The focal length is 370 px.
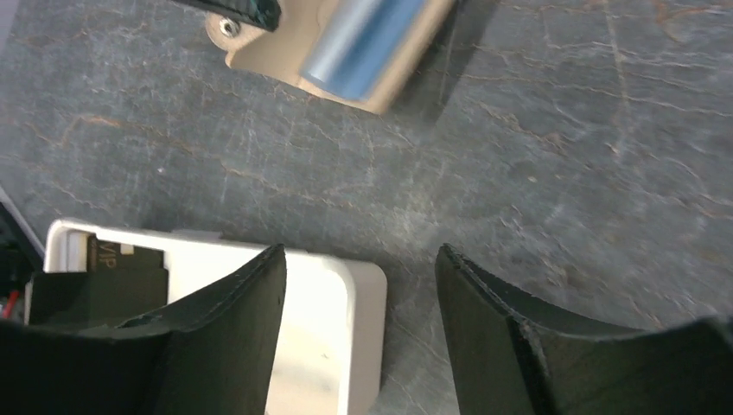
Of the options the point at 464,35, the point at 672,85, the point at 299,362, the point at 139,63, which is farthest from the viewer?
the point at 139,63

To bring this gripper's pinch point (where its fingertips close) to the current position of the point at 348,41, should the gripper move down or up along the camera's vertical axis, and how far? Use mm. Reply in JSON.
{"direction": "up", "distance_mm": 99}

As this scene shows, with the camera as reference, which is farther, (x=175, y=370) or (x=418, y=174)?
(x=418, y=174)

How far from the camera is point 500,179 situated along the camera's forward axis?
0.20 meters

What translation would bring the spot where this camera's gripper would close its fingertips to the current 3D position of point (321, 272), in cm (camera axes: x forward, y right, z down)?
(2.0, -1.8, 1.2)

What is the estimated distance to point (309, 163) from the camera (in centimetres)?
25.3

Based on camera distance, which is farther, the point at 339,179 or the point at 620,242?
the point at 339,179

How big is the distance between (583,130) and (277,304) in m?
0.16

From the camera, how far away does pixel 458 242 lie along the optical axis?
206 millimetres

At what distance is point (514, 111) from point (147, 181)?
1.001 ft

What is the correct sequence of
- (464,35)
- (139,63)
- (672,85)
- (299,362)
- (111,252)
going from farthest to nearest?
(139,63) → (111,252) → (299,362) → (464,35) → (672,85)

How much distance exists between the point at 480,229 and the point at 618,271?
2.57 inches

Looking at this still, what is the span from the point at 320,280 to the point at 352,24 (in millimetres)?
148

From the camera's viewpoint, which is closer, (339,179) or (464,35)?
(464,35)

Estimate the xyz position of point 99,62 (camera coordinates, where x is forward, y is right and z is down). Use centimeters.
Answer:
(37.8, -27.0, -14.9)

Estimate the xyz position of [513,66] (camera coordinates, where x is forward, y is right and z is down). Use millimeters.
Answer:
(199, 80, -76)

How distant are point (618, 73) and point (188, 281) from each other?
12.18 inches

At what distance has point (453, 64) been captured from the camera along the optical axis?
213 millimetres

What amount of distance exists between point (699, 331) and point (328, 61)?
0.589 feet

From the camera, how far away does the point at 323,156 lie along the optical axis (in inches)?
9.78

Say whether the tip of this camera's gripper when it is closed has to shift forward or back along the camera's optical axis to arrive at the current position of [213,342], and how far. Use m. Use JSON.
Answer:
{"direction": "back", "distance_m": 0.072}

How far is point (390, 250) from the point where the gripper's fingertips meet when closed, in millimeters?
76

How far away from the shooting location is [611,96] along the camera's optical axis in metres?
0.18

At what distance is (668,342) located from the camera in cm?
4.0

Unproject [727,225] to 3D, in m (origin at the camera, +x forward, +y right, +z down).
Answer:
(0.156, 0.153, 0.007)

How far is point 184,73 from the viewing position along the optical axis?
1.042ft

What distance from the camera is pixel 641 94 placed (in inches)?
6.79
